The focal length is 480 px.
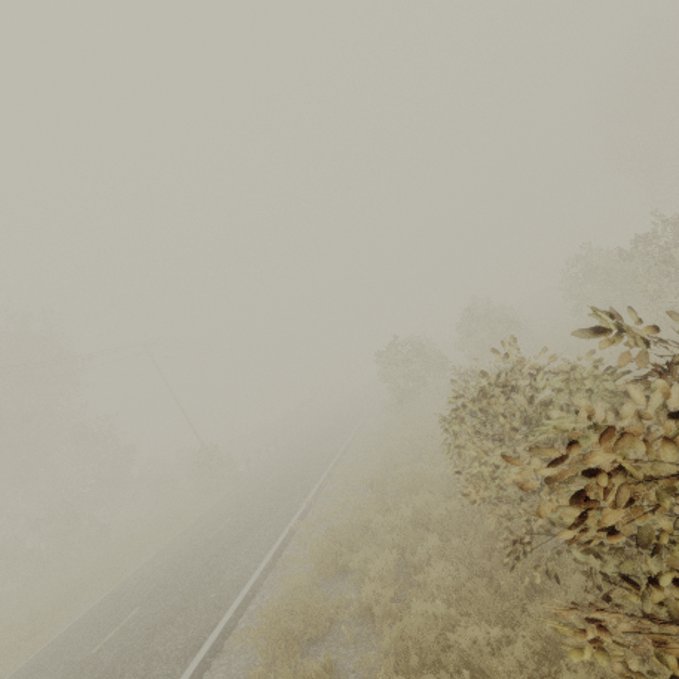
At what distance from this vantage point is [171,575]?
12872mm

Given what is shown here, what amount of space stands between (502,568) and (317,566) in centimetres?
446

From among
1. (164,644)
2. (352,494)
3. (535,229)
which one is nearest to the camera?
(164,644)

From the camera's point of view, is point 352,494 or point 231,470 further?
point 231,470

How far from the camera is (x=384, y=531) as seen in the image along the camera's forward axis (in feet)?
30.5

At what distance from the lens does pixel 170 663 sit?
783 cm

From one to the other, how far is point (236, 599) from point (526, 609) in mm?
5933

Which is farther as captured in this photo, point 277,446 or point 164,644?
point 277,446

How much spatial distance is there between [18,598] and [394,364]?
20.4 metres

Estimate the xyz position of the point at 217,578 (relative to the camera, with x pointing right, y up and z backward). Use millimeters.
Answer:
(-2997, -5860, -11072)

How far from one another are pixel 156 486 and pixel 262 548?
2278cm

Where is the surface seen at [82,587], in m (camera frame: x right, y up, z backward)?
(-9.93, -9.61, -16.97)

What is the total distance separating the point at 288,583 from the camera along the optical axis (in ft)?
26.8

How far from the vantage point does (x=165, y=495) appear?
31117mm

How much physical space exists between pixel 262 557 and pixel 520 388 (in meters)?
8.44

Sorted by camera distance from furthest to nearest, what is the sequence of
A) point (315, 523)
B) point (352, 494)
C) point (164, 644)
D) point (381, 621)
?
point (352, 494)
point (315, 523)
point (164, 644)
point (381, 621)

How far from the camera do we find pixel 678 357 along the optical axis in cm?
332

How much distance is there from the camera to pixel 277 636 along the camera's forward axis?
6.64m

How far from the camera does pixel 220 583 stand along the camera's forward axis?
1070cm

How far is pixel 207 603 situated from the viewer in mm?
9783

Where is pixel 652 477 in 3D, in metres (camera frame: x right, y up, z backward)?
(1.53, -0.70, -2.49)
